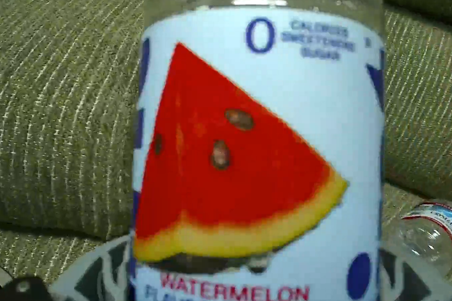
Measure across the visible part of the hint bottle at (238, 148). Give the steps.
Physical size ≈ 5.8 cm
Edges: (134, 145), (380, 153)
Size in the image = sqrt((380 - 134)^2 + (153 - 145)^2) = 246 px
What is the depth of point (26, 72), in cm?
18.9
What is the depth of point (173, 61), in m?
0.07
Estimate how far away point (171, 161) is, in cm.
6.7
